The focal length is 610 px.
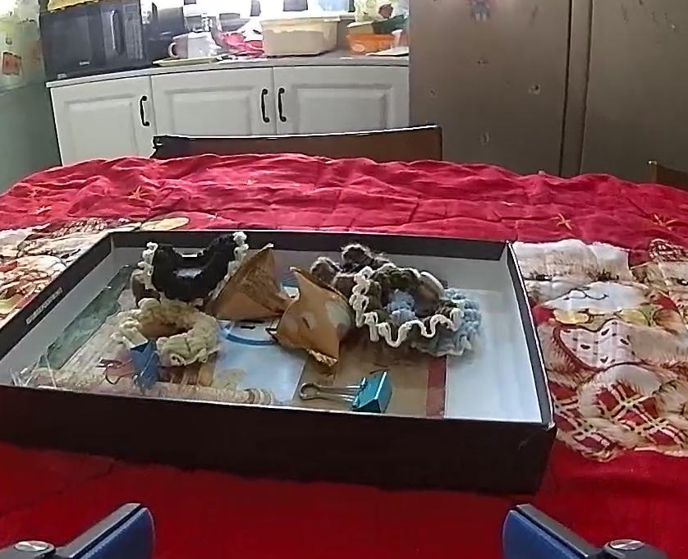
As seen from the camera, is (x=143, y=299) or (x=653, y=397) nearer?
(x=653, y=397)

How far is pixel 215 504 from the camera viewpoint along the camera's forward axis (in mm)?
268

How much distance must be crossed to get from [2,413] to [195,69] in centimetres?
186.3

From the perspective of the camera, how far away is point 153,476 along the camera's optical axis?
0.284 metres

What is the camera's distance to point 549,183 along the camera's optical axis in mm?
684

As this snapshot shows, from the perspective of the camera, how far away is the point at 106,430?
0.287 m

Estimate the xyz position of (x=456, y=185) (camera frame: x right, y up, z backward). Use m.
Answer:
(0.124, 0.106, -0.672)

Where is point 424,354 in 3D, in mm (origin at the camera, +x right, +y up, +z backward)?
(49, -45, -368)

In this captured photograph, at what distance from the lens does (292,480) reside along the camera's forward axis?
28.0 centimetres

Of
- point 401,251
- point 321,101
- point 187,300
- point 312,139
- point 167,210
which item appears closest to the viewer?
point 187,300

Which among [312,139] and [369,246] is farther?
[312,139]

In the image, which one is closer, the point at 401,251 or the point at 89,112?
the point at 401,251

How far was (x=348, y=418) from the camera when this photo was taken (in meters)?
0.260

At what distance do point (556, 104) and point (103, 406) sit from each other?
1.414 m

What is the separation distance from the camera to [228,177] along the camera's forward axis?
2.342ft

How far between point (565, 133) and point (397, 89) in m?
0.600

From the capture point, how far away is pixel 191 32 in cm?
216.4

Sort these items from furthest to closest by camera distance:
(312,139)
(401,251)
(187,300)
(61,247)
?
1. (312,139)
2. (61,247)
3. (401,251)
4. (187,300)

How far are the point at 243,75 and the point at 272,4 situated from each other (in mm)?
511

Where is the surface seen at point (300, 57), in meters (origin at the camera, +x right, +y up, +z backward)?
(-0.138, 0.738, -1.936)

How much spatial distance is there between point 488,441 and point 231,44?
6.807ft

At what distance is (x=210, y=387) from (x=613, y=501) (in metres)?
0.228

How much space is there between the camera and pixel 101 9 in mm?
1935
